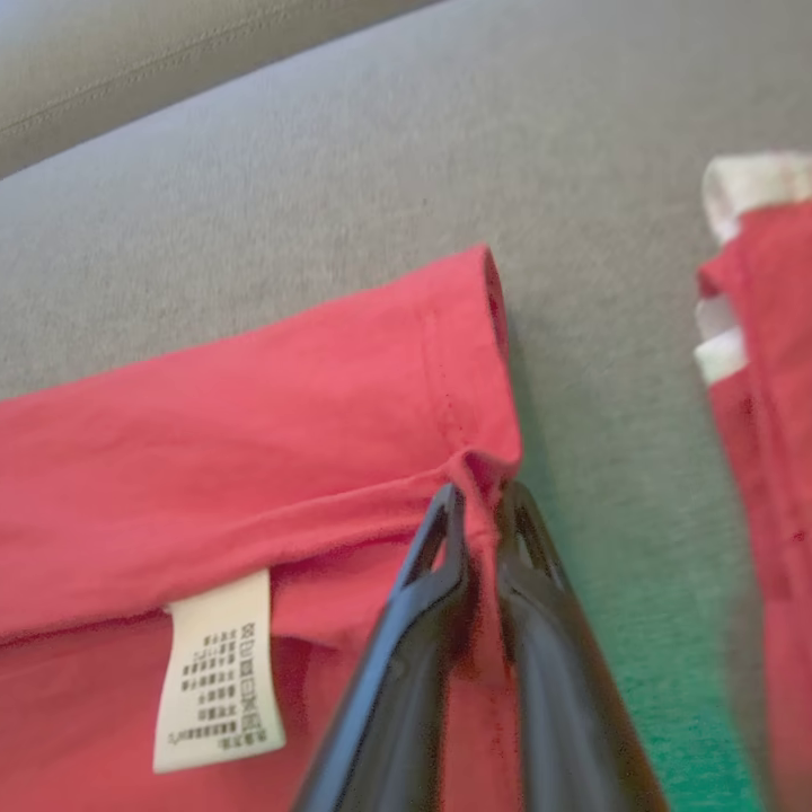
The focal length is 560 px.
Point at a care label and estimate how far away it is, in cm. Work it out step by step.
Location: (219, 720)
Edge pixels: (203, 593), (220, 761)
Span in the image = √((220 - 203)² + (761 - 593)²) = 169 px
Physical span ≈ 3.4 cm
Depth = focal length × physical span / span in the image = 560 × 3.4 / 169 = 11.3 cm
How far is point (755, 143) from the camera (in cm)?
16.5
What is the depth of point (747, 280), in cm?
10.9
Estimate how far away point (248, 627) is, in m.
0.11
